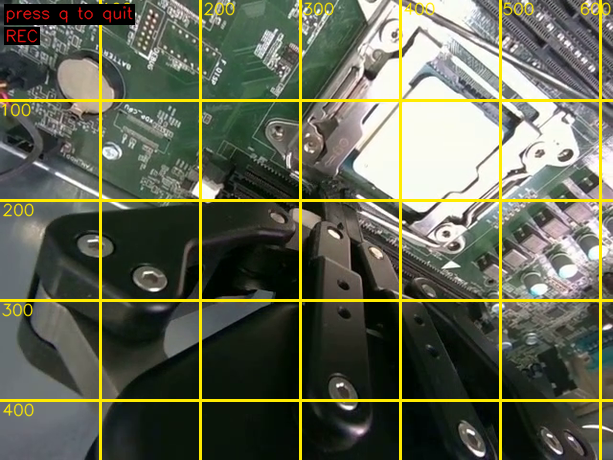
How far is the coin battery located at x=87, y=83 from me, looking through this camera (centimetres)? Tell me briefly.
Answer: Around 13.3cm.
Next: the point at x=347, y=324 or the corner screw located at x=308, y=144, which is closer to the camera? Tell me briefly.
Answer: The closer one is the point at x=347, y=324.
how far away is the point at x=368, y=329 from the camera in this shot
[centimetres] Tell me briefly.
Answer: Roughly 9.9cm.
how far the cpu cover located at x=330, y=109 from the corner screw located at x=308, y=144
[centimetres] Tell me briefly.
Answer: 1.6cm
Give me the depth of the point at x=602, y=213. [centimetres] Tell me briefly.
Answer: About 15.7cm.
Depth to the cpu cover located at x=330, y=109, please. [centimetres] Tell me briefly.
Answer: The cpu cover located at x=330, y=109 sits about 13.2cm away.
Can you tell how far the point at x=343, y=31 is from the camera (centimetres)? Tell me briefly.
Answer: It's 12.3cm away.
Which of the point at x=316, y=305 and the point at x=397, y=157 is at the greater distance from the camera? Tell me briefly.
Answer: The point at x=397, y=157 is deeper.
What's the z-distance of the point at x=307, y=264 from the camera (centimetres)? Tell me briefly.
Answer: About 10.4cm.
